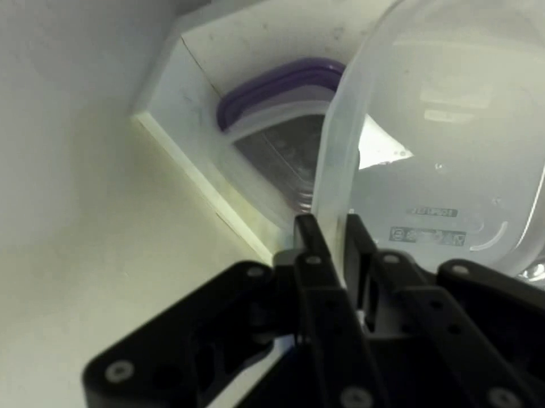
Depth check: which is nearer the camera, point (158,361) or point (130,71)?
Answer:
point (158,361)
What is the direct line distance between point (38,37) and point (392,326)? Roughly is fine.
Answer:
about 29 centimeters
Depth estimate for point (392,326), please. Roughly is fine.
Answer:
about 11 centimeters
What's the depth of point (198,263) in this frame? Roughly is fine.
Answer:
about 40 centimeters
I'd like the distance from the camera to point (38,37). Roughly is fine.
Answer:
about 28 centimeters
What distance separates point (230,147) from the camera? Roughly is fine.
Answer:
about 44 centimeters
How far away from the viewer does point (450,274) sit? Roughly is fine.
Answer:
about 12 centimeters
